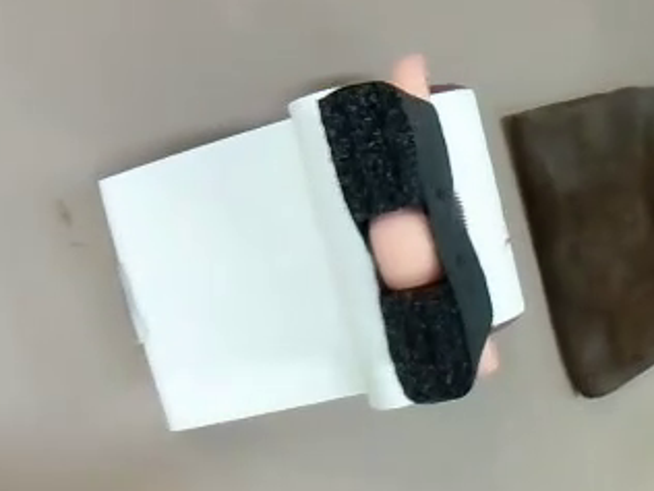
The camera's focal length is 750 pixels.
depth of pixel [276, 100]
329 millimetres
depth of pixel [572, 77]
426 millimetres
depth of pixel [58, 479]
269 millimetres
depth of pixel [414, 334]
183 millimetres
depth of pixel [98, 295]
284 millimetres
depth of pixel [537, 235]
398 millimetres
